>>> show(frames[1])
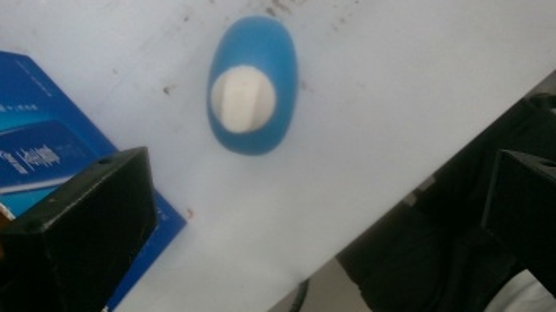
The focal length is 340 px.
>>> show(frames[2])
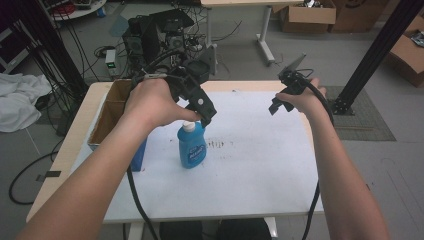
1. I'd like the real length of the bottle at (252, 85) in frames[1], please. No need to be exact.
8cm
